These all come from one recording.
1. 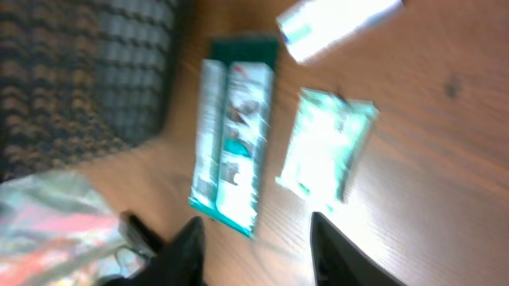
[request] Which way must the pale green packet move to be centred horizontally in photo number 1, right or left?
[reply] left
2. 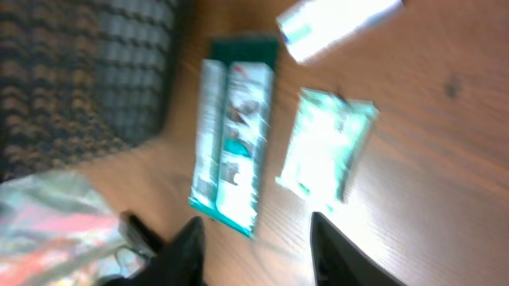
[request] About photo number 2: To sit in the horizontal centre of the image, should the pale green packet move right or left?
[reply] left
